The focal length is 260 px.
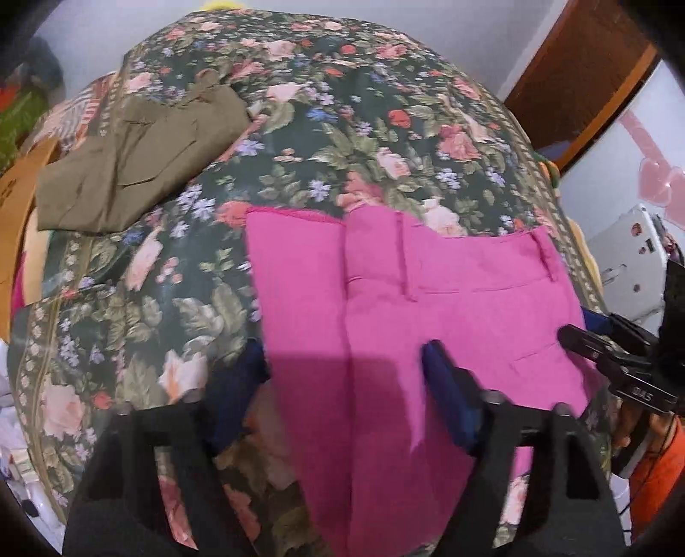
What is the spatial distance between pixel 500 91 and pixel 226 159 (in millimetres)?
2545

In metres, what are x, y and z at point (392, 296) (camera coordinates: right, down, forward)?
(0.022, 0.009, 0.118)

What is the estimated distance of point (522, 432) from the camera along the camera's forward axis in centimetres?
5.4

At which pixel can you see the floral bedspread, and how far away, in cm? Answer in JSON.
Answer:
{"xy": [334, 129], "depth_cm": 19.6}

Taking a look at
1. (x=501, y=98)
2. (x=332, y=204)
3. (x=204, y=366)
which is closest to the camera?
(x=204, y=366)

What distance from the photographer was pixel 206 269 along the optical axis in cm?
12.8

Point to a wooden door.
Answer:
(587, 69)

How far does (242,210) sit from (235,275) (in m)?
0.042

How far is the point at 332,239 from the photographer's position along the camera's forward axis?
13.5 cm

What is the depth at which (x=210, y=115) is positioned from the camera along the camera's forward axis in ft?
0.738

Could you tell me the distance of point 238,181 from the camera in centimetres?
15.1

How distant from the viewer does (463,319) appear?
0.438ft

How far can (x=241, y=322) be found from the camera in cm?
11.9

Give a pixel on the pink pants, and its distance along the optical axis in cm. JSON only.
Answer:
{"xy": [411, 309], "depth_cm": 11.9}

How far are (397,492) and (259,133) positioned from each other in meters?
0.230

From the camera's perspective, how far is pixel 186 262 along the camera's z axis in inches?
4.96

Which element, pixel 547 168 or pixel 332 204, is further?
pixel 547 168

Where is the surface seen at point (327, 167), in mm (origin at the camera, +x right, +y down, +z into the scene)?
(-11, -77, 176)

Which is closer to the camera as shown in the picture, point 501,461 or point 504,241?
point 501,461

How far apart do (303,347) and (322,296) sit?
0.026 metres

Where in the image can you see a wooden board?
[13,214]
